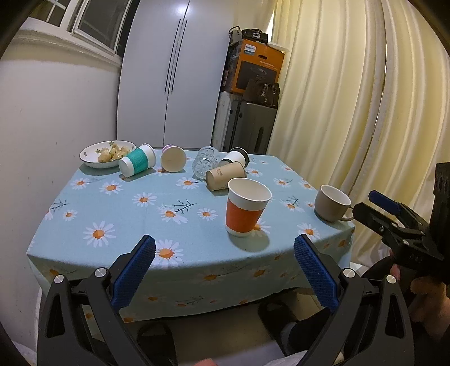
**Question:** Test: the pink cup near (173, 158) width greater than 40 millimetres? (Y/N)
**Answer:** Y

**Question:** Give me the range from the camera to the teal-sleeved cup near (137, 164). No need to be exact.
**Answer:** 411 millimetres from the camera.

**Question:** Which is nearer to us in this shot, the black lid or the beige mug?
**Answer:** Should be the beige mug.

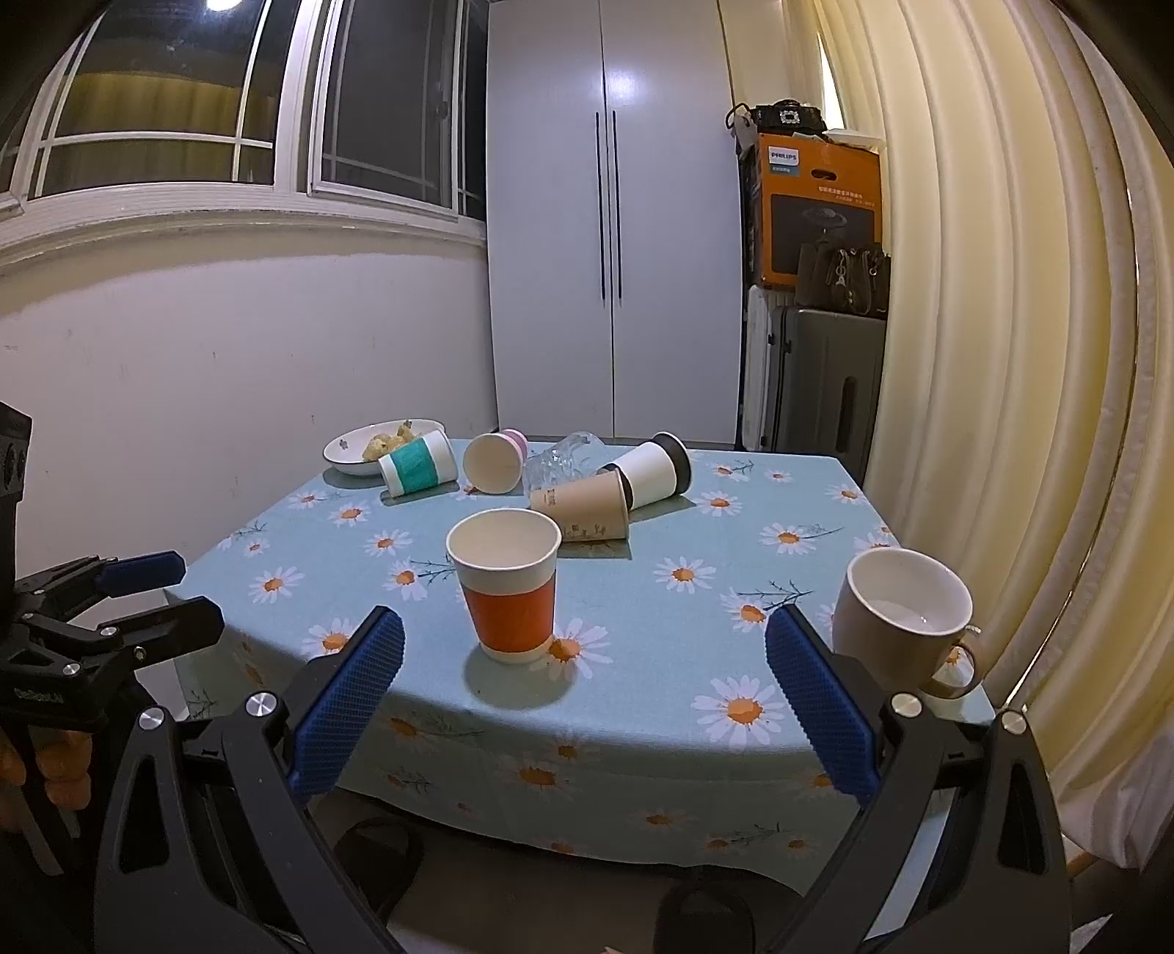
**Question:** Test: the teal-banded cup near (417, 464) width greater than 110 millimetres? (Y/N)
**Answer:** N

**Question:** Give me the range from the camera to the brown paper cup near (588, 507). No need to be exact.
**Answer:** 415 millimetres from the camera.

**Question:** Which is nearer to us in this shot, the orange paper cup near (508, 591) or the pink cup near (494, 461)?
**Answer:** Should be the orange paper cup.

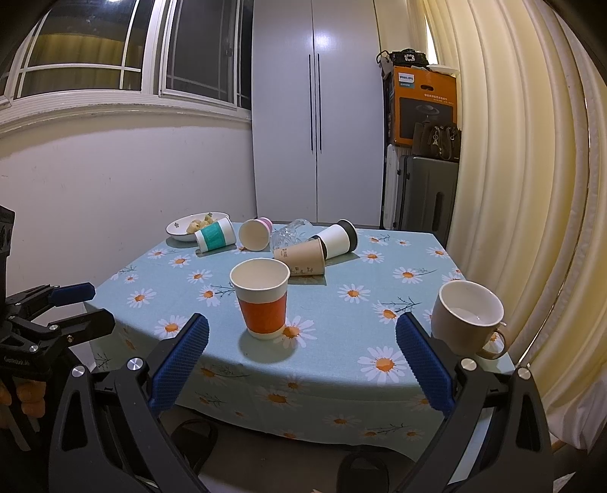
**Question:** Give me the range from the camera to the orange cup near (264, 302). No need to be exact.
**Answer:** 261 millimetres from the camera.

